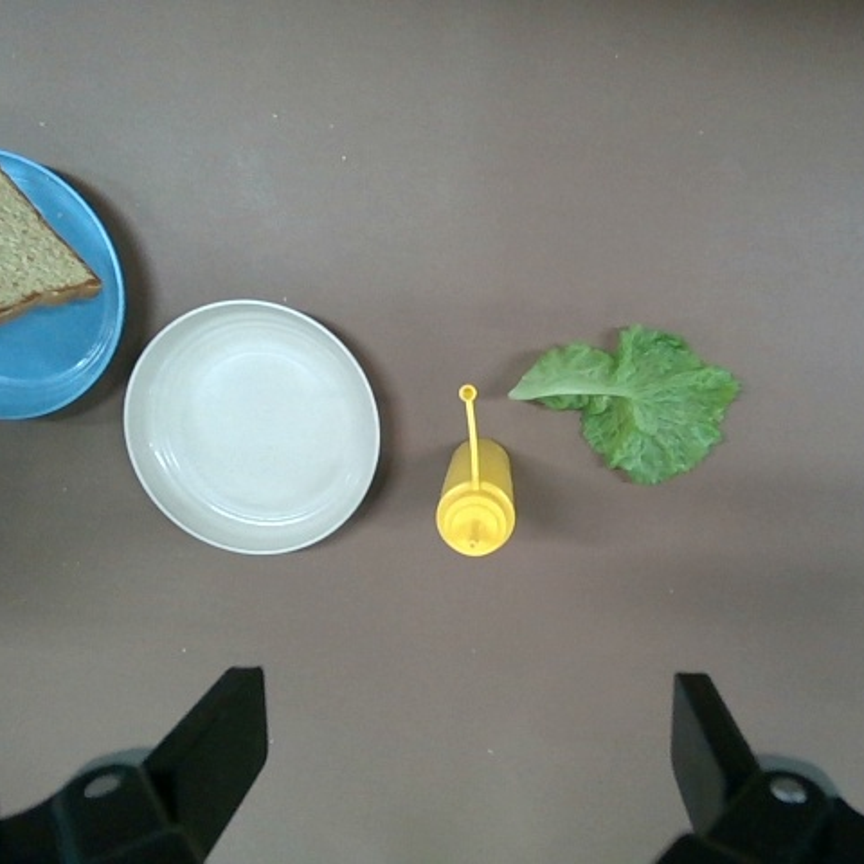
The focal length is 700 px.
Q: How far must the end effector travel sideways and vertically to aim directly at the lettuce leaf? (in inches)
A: right: 4.2 in; up: 1.7 in
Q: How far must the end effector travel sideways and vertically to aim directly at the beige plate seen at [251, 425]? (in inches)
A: left: 7.9 in; up: 0.9 in
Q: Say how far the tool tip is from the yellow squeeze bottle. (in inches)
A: 9.9 in
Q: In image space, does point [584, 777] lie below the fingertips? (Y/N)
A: Y
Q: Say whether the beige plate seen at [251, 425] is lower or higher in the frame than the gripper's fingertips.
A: higher
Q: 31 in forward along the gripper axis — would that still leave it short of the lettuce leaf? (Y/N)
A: N
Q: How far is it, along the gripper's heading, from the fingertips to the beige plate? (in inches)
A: 15.5 in
